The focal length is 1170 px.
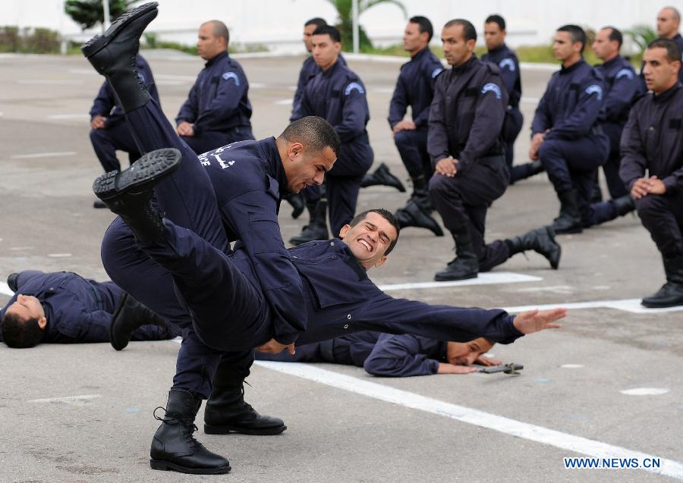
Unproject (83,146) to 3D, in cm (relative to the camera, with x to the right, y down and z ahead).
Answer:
(-367, -135, 1673)

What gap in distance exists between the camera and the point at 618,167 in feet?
43.9

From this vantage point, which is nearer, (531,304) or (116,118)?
(531,304)

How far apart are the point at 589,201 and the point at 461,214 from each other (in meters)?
3.11

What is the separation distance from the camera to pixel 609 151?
12648 mm

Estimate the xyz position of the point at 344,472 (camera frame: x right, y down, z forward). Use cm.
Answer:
(1, 101, 514)

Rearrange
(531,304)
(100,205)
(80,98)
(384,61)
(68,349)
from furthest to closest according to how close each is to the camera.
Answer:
(384,61)
(80,98)
(100,205)
(531,304)
(68,349)

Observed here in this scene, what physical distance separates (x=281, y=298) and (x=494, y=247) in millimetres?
5249

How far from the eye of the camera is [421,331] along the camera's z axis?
5.53m

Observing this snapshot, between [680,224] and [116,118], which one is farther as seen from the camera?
[116,118]

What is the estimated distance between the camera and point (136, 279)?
539cm

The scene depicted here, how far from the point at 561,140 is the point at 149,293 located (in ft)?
24.6

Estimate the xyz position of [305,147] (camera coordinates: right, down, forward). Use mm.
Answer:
(-173, -451, 5629)

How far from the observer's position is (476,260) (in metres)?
9.88

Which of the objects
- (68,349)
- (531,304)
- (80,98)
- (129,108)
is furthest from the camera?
(80,98)

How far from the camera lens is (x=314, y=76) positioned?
11.1m

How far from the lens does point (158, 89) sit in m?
24.4

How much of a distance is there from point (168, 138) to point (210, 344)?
99 centimetres

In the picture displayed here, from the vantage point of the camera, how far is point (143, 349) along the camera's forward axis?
7.30m

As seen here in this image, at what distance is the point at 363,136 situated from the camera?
35.2ft

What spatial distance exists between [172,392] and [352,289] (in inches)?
39.4

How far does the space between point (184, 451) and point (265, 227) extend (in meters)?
1.04

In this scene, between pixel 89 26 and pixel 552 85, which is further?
pixel 89 26
